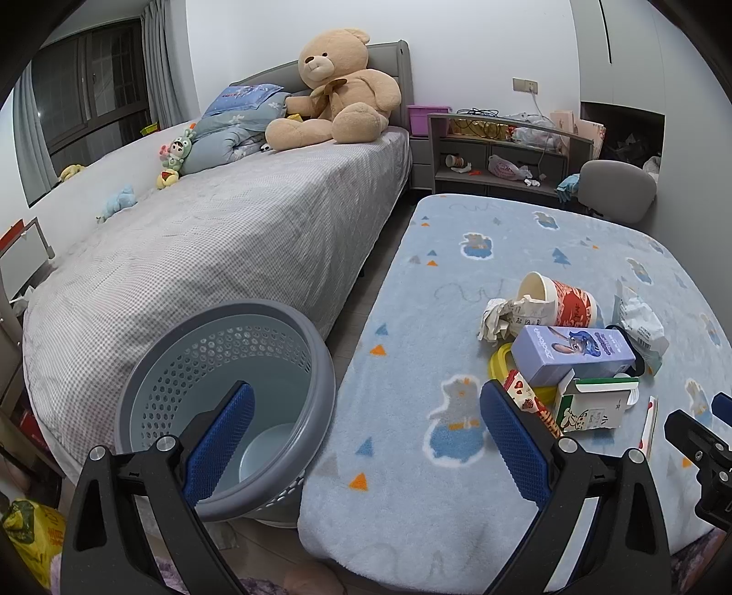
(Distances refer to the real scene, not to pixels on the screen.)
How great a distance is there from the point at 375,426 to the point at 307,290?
0.466 m

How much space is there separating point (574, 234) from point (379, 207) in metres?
0.768

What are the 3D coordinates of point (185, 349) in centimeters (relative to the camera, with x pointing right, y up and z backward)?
(-24.8, -5.1, -32.3)

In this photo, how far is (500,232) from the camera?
0.449 m

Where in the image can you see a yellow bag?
(32, 540)

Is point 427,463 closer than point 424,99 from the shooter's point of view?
Yes

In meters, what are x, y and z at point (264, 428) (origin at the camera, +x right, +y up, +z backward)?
(-0.177, -0.198, -0.432)

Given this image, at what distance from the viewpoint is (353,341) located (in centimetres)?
87.0

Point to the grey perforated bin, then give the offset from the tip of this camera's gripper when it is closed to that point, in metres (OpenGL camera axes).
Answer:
[220,366], offset (-0.214, -0.045, -0.235)

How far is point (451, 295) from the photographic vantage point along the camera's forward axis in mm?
335

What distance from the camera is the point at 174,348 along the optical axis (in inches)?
12.18

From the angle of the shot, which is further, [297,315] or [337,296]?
[337,296]

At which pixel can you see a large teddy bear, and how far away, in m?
(339, 92), 1.184 m

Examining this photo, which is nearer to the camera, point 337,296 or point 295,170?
point 295,170

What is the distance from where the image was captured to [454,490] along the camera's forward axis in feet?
0.562

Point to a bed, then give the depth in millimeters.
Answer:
(220, 238), 420 millimeters

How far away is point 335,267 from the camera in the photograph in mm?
770

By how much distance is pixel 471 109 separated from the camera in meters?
1.368

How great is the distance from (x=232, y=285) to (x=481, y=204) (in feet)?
1.719

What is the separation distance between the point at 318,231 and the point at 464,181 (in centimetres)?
87.7

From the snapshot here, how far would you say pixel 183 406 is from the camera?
1.050 feet
